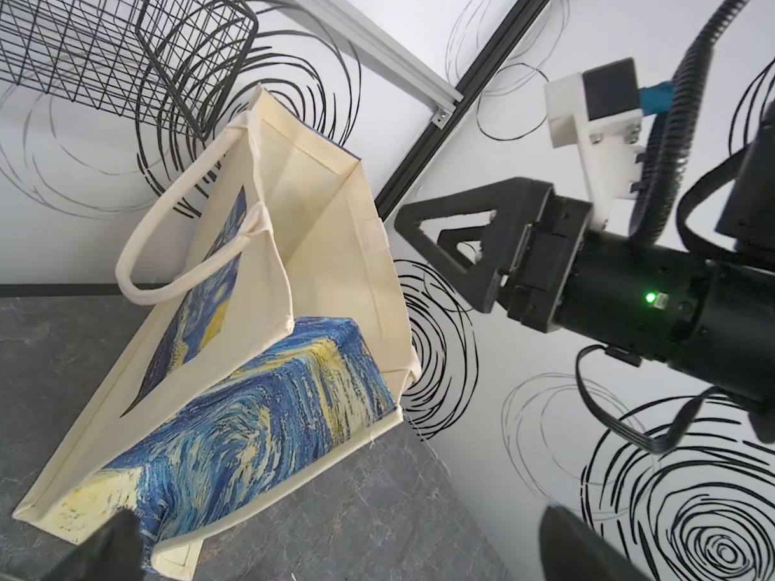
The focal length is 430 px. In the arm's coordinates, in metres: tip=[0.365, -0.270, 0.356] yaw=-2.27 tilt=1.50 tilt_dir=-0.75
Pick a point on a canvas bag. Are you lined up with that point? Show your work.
Canvas bag: pixel (251, 248)
Where the gripper would land if lowered vertically: below the image
Gap right in the image ≈ -0.023 m
Gap up in the image ≈ 0.208 m
Image right, in the arm's axes = (cos(yaw), sin(yaw)) = (cos(-2.27), sin(-2.27)) = (-0.644, -0.765)
Image up, in the arm's axes = (-sin(yaw), cos(yaw)) = (0.765, -0.644)
Move = gap right × image right + gap up × image up = -0.023 × (-0.644, -0.765) + 0.208 × (0.765, -0.644) = (0.174, -0.116) m
New position = tip + move = (0.365, -0.270) + (0.174, -0.116) = (0.539, -0.386) m
Length of the move = √(0.174² + (-0.116)²) = 0.209 m
Lined up (within 0.02 m)? 0.209 ≥ 0.02, so no
